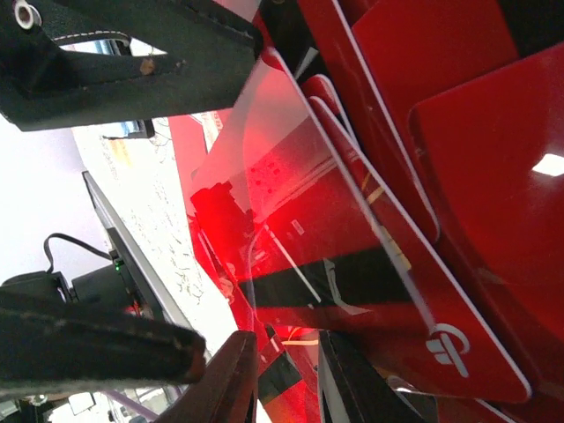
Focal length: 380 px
(1) Quick one: depth of pixel (124, 220)?
(1) 0.41 m
(2) 0.64 m
(3) 1.01 m
Solution: (1)
(2) Distance of pixel (68, 159) from camera < 0.5 m?
(1) Yes
(2) No
Solution: (2)
(3) Work out how far pixel (297, 282) is from the camera's viewpoint.
(1) 0.10 m
(2) 0.05 m
Solution: (1)
(4) Estimate the distance between the camera and pixel (76, 173).
(1) 0.34 m
(2) 0.48 m
(3) 0.24 m
(4) 0.67 m
Solution: (4)
(5) does pixel (129, 233) sit further than 1 m away from the lens
(1) No
(2) Yes
Solution: (1)
